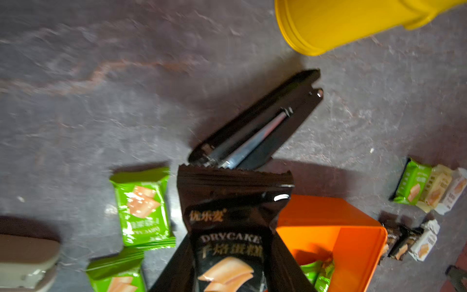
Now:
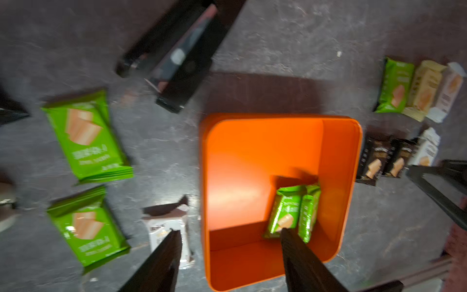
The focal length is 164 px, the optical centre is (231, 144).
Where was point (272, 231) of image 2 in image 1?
out of view
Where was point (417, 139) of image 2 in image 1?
[422, 229]
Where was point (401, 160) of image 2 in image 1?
[406, 246]
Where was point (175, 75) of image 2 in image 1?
[238, 168]
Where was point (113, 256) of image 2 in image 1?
out of view
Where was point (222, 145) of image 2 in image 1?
hidden
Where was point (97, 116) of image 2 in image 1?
[158, 193]
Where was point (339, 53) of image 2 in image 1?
[372, 150]
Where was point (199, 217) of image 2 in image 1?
hidden
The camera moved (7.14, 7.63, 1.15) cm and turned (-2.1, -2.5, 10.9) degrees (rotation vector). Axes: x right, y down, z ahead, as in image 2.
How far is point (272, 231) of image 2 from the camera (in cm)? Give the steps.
In image 1: out of view, so can't triangulate
Depth ≈ 24.0 cm
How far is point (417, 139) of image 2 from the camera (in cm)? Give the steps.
In image 1: (422, 229)
Lens distortion: small, but non-square pixels can throw off triangulation
Depth ≈ 28.7 cm
